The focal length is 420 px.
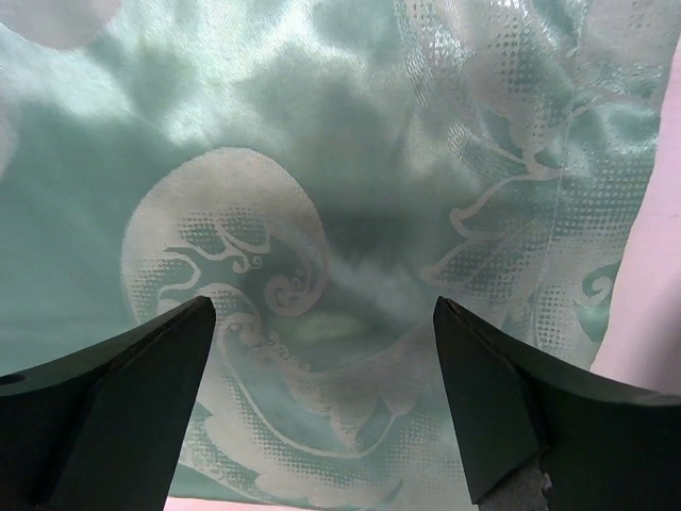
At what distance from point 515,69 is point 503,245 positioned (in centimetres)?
6.1

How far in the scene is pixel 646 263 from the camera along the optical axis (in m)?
0.157

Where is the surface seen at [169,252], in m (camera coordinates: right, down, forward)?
(-0.071, -0.004, 0.173)

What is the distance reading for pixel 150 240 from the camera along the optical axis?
0.171 meters

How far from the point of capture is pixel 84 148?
159 millimetres

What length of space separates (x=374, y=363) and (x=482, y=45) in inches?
5.07

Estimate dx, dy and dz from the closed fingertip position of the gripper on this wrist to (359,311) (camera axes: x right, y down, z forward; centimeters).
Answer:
(1.4, 0.4, 2.4)

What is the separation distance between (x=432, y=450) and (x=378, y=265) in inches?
4.06

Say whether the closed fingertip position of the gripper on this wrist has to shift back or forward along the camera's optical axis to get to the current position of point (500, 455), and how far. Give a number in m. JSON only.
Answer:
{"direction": "back", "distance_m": 0.059}

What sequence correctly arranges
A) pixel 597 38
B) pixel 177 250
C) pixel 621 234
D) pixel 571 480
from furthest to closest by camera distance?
pixel 177 250 → pixel 621 234 → pixel 597 38 → pixel 571 480

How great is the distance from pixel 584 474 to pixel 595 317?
0.407ft

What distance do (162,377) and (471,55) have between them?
132mm

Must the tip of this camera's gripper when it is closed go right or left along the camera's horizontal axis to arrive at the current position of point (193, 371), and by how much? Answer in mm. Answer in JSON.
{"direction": "left", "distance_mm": 40}

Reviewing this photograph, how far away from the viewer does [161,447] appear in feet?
0.353

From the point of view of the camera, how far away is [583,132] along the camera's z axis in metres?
0.138

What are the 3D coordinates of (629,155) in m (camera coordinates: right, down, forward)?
(0.099, -0.036, 0.141)

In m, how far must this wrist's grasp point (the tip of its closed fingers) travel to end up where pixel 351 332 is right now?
0.034

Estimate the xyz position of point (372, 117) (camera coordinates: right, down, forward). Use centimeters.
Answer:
(1.1, -4.9, 14.1)

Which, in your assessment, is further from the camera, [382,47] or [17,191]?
[17,191]

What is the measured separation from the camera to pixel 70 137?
157 millimetres

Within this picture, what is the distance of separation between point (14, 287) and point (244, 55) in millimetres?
155

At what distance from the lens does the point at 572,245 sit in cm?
15.4

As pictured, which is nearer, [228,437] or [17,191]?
[17,191]

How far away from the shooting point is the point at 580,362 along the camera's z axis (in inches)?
6.90

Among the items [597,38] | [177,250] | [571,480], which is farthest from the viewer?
[177,250]

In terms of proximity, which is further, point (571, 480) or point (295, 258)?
point (295, 258)

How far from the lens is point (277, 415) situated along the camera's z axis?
0.202 m
